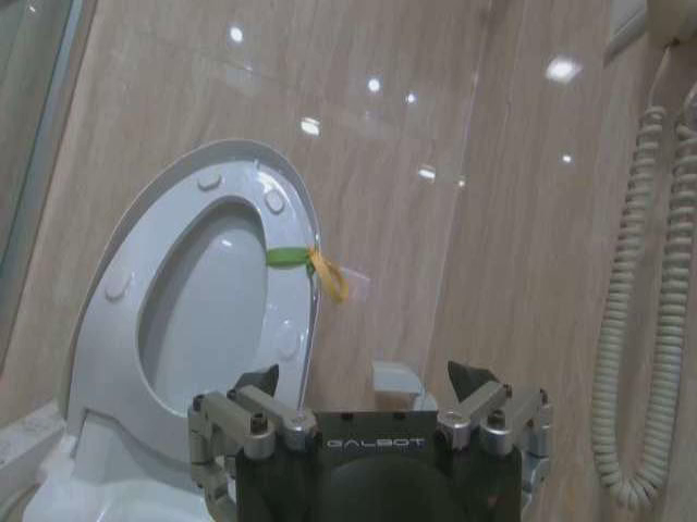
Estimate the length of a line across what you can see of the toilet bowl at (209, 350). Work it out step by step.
Real size ≈ 36.1 cm
Opposite edges: (82, 315), (305, 378)
Apparent size = √((305 - 82)² + (378 - 315)²) = 232 px
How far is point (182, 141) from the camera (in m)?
0.940
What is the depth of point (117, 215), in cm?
89.8
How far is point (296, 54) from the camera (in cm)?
97.8
